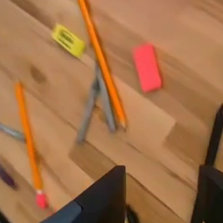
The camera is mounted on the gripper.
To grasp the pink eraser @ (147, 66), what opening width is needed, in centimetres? 2.5 cm
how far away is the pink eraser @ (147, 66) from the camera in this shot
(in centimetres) 29.3 cm
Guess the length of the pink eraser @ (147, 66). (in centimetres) 5.2 cm
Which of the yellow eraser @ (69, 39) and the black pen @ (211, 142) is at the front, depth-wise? The black pen
